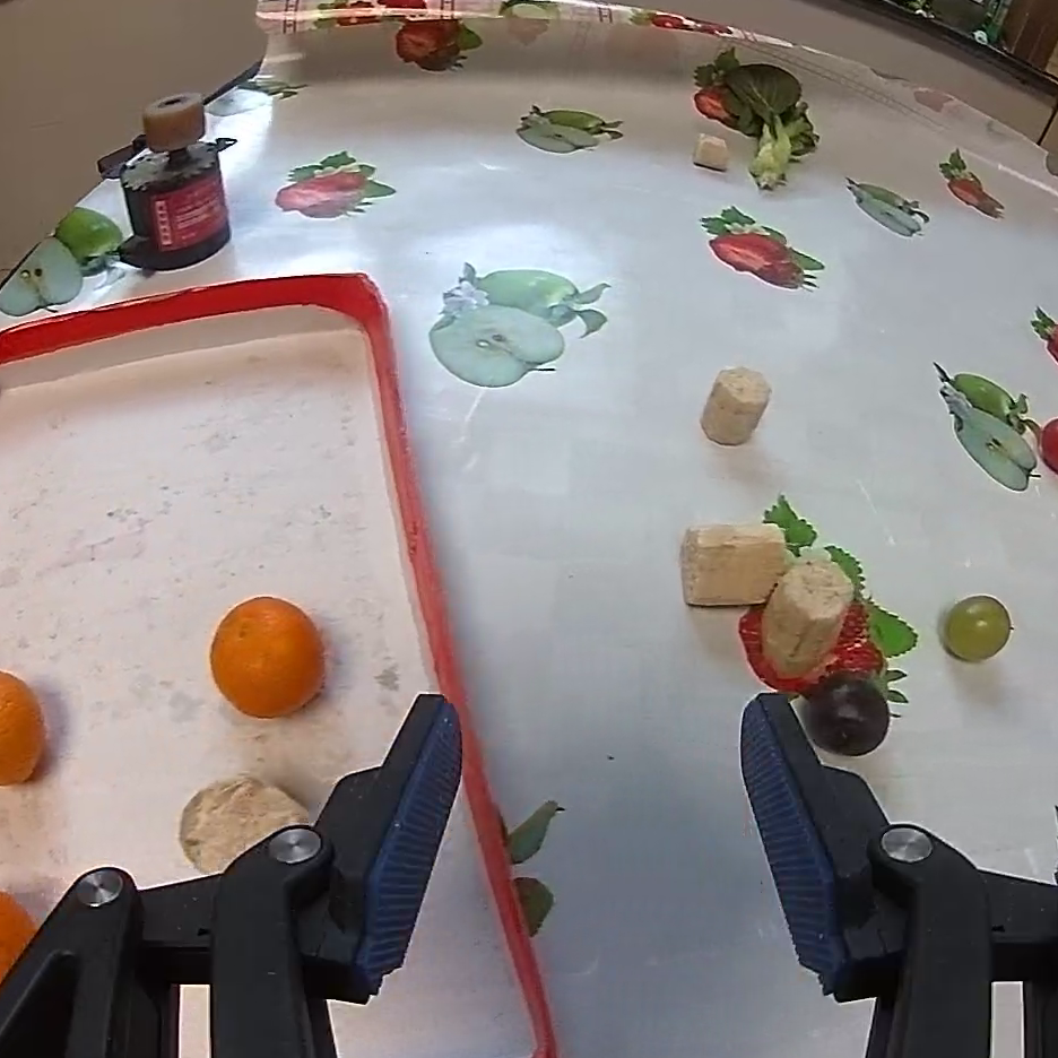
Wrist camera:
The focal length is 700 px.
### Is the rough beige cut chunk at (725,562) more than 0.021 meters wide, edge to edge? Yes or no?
yes

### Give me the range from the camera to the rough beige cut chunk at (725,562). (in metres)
around 0.226 meters

